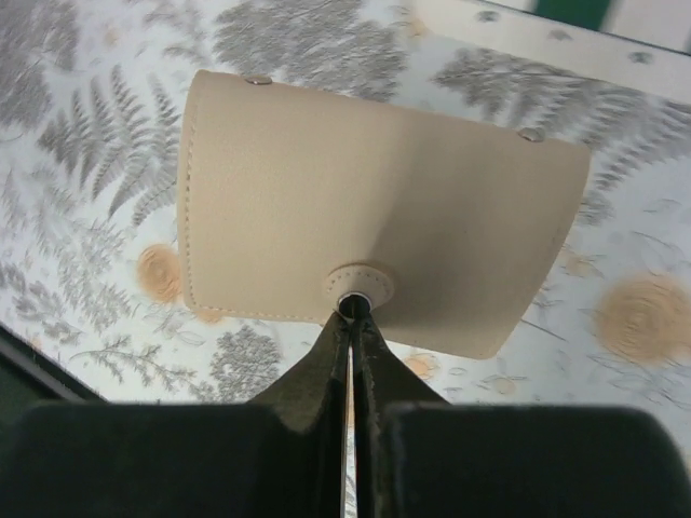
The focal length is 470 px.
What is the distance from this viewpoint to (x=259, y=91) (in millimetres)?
118

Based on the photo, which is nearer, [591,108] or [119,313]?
[591,108]

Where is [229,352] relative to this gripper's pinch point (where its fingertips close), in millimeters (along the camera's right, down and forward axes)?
(-79, 42, 160)

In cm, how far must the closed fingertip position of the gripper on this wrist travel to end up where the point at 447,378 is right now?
13.8

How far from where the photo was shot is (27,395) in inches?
14.73

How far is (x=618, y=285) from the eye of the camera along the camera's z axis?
0.231m

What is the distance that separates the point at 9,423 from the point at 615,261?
0.459m

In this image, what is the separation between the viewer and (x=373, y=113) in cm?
11.7

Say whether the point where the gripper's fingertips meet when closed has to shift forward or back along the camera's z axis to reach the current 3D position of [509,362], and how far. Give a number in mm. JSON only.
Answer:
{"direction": "forward", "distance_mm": 104}

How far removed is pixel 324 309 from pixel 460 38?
0.576 feet

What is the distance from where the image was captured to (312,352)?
0.106 m

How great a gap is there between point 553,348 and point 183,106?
10.36 inches

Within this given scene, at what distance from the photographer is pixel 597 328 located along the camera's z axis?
23.7cm

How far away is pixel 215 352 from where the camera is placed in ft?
1.028

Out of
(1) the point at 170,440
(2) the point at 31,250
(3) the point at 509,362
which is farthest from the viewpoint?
(2) the point at 31,250

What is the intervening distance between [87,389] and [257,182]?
1.026 ft

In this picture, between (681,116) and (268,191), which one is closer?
(268,191)

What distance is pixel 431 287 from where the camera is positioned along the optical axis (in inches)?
5.32

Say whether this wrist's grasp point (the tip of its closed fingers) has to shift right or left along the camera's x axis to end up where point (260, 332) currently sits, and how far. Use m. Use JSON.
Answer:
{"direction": "left", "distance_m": 0.056}

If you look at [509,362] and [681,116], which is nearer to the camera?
[681,116]

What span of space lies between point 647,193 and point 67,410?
0.255 m

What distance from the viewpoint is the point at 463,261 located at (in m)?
0.131

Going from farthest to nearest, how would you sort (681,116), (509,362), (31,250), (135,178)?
(31,250), (135,178), (509,362), (681,116)

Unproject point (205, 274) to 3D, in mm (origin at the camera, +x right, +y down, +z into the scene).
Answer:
(-41, 5, 139)

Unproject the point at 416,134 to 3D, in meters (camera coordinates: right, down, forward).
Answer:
(0.018, -0.031, 0.118)

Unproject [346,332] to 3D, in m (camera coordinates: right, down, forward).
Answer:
(0.000, 0.019, 0.121)

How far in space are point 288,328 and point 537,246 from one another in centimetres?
19.4
